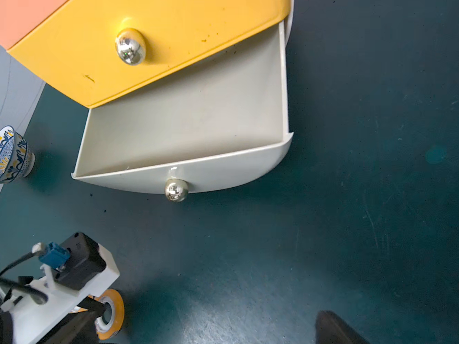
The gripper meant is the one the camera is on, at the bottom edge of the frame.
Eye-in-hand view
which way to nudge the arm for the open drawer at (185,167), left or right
Left
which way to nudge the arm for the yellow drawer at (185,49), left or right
Left
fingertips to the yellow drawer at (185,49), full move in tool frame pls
Left: 16 millimetres, then up: 105 millimetres, then forward: 157 millimetres
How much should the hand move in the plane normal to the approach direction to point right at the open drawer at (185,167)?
Left: 16 millimetres, then up: 24 millimetres
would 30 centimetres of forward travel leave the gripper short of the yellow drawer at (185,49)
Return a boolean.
False
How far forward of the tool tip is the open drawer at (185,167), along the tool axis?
Roughly 119 millimetres
